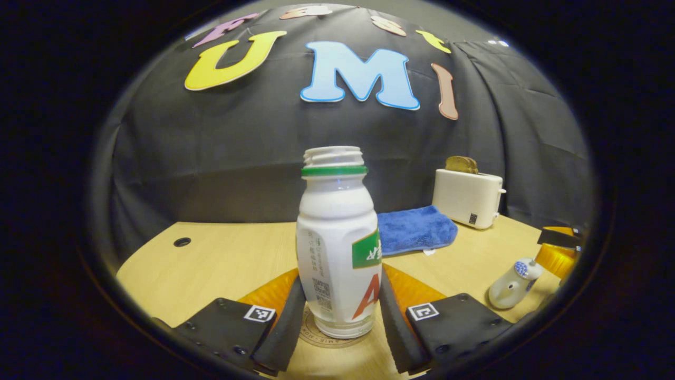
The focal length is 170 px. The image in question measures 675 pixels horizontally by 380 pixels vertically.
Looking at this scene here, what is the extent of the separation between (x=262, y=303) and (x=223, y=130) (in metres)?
0.466

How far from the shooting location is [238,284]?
0.209 metres

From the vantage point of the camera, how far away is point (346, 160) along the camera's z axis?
0.299 ft

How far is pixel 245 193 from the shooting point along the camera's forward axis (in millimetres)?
412

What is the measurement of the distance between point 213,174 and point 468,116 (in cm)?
102.6

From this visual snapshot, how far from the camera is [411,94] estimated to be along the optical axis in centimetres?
42.2

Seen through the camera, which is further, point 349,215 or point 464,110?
point 464,110

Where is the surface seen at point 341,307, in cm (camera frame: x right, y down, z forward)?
(0.2, 8.9, 9.1)

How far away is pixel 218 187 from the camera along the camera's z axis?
39.0 centimetres

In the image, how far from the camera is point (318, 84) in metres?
0.362

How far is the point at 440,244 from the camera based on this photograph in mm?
309

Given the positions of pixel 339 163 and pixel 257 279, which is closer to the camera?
pixel 339 163

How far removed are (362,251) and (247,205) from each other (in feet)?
1.410

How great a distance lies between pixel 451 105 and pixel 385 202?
55.9cm

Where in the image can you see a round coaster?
[311,335]

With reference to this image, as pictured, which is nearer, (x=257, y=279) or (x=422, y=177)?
(x=257, y=279)

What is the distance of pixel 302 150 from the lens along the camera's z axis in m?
0.409

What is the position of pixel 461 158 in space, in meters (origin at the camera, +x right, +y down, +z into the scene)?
(0.399, -0.130, 0.433)
